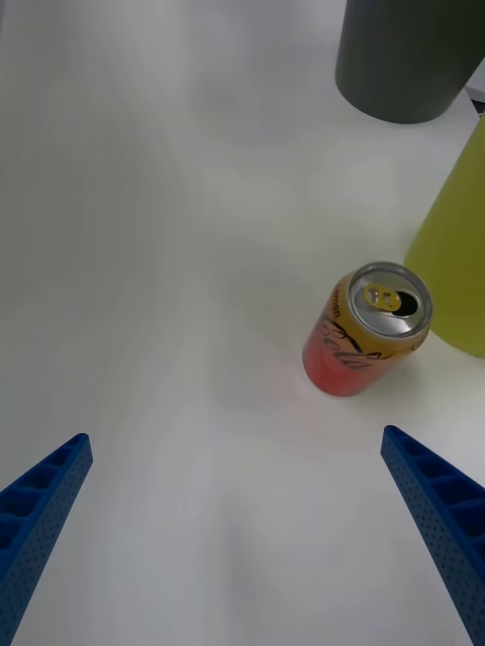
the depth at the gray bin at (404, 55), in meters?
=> The gray bin at (404, 55) sits about 0.426 m away.
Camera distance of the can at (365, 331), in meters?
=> Roughly 0.245 m.
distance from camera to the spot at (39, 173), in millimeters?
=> Roughly 412 mm from the viewpoint.
